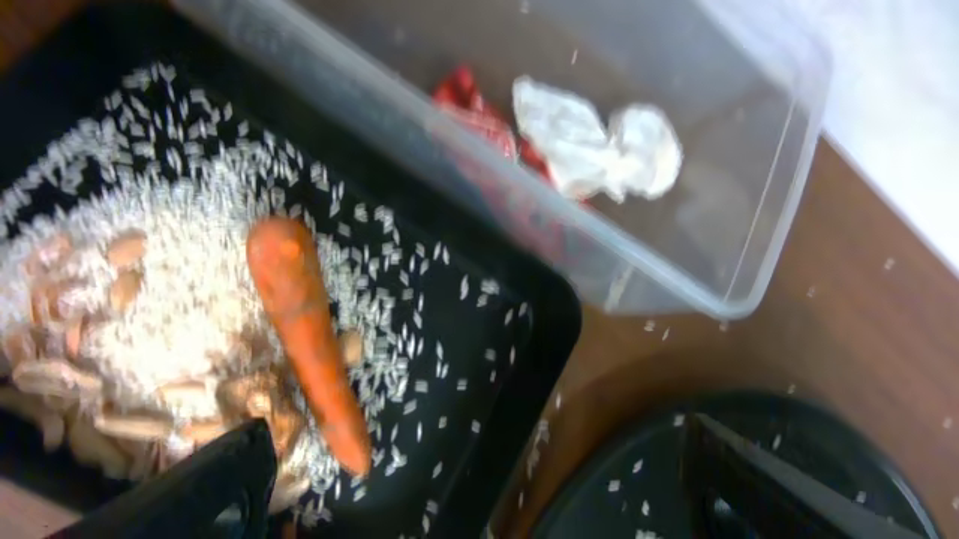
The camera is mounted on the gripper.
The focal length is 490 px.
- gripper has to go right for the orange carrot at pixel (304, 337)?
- nope
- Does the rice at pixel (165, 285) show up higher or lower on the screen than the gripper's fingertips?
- higher
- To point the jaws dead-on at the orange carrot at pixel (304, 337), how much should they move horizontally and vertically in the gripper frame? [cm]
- left 7.9cm and down 5.3cm
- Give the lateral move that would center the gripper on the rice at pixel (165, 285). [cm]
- left 14.7cm
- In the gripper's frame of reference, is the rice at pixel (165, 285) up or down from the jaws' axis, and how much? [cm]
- down 3.4cm
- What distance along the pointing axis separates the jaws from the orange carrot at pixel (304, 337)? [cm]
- 11.5cm
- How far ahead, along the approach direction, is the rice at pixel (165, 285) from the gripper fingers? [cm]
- 12.9cm
